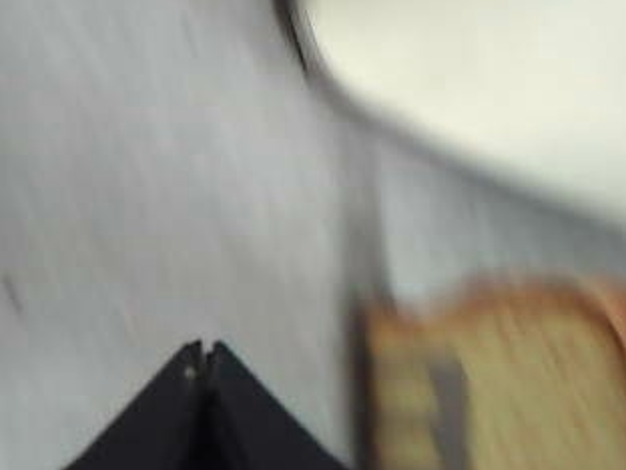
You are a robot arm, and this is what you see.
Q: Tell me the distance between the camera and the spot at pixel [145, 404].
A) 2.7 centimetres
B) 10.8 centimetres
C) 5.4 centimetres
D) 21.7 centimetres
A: B) 10.8 centimetres
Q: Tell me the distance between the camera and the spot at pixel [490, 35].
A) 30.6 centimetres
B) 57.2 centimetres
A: A) 30.6 centimetres
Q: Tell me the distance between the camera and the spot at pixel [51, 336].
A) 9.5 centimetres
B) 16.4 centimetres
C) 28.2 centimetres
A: C) 28.2 centimetres
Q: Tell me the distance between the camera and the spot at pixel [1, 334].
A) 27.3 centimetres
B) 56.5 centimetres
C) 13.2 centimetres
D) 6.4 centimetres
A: A) 27.3 centimetres
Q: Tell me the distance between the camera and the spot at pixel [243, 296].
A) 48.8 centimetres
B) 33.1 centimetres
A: B) 33.1 centimetres
